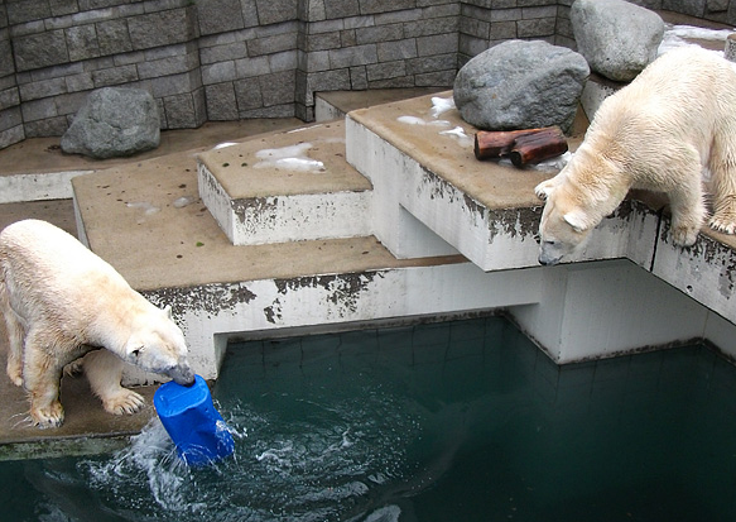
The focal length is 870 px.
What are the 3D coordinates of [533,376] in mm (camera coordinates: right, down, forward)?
(1210, 839, 6359)

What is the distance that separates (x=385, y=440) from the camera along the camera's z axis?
5.54 metres

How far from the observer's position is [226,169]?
690cm

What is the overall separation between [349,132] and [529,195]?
2.06 meters

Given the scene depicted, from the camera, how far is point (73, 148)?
8560mm

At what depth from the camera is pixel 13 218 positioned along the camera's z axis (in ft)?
26.3

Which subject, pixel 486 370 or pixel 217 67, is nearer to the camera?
pixel 486 370

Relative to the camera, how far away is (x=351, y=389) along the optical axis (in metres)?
6.04

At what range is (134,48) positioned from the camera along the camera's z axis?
8.91 m

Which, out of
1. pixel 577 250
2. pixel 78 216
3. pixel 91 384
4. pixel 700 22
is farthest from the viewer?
pixel 700 22

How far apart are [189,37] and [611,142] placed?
582 centimetres

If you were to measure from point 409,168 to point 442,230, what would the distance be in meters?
0.54

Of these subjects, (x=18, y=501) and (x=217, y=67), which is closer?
(x=18, y=501)

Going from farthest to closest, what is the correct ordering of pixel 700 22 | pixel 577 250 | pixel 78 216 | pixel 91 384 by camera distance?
1. pixel 700 22
2. pixel 78 216
3. pixel 91 384
4. pixel 577 250

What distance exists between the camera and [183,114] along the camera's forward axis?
30.7ft

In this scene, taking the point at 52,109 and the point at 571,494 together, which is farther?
the point at 52,109

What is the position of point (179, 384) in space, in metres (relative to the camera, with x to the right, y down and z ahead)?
(-1.08, 0.71, 5.00)

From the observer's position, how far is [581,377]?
6346mm

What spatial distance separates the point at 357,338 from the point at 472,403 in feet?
3.59

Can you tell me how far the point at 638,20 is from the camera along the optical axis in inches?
267

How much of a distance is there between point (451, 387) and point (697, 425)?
1.68 metres

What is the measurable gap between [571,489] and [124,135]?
551 centimetres

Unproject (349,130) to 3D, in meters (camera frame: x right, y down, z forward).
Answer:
(-0.15, -1.05, 6.95)
